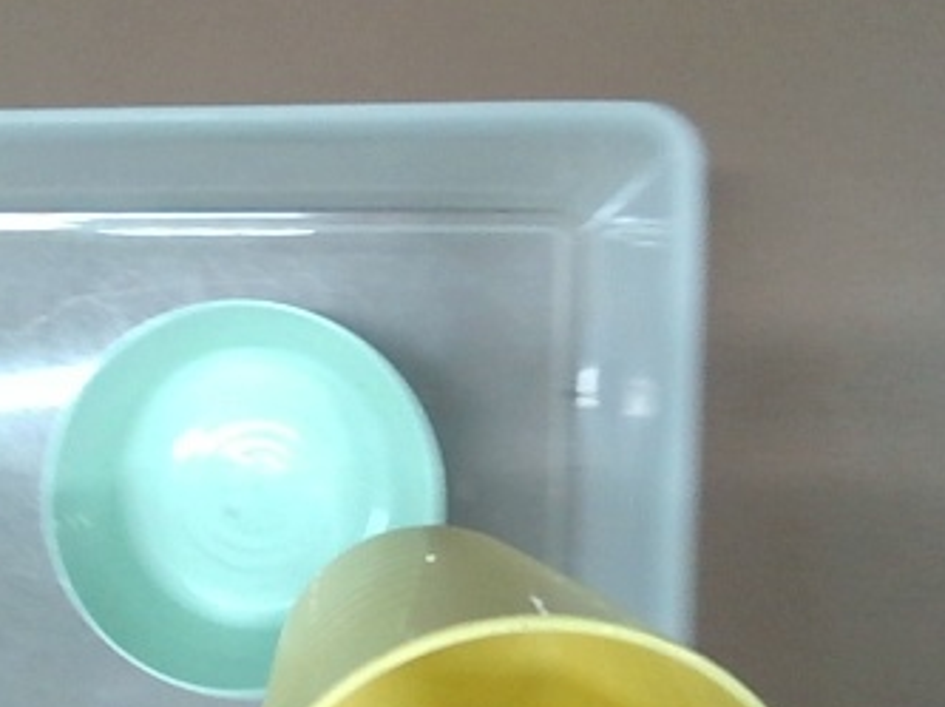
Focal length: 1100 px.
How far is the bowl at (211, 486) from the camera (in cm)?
34.5
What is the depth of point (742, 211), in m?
0.362
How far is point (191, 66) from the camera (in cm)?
37.1
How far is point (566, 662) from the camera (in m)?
0.214
